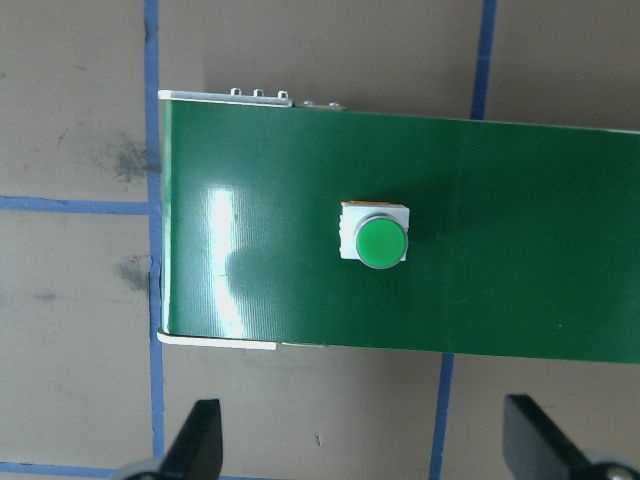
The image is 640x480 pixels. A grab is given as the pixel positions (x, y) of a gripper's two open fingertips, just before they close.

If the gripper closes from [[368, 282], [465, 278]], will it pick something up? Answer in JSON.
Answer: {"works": false, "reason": "slips"}

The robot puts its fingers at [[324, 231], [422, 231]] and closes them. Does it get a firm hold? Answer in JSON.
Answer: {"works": true}

